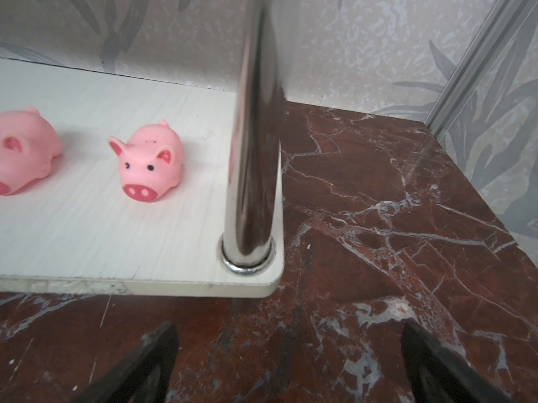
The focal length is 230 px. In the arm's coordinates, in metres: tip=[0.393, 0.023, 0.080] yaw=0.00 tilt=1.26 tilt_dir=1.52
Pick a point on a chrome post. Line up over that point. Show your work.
Chrome post: pixel (246, 244)
Where the gripper would land: (267, 373)
Gap right in the image ≈ -0.019 m
Gap up in the image ≈ 0.030 m
Image right, in the arm's axes = (cos(yaw), sin(yaw)) = (cos(0.00), sin(0.00)) = (1.000, 0.000)
Image up, in the arm's axes = (-sin(yaw), cos(yaw)) = (0.000, 1.000)
Move = gap right * image right + gap up * image up = -0.019 * (1.000, 0.000) + 0.030 * (0.000, 1.000) = (-0.019, 0.030) m
Target = tip + move = (0.393, 0.023) + (-0.019, 0.030) = (0.374, 0.053) m
Length of the move = sqrt((-0.019)^2 + 0.030^2) = 0.036 m
Already lined up (within 0.02 m)? 0.036 >= 0.02, so no
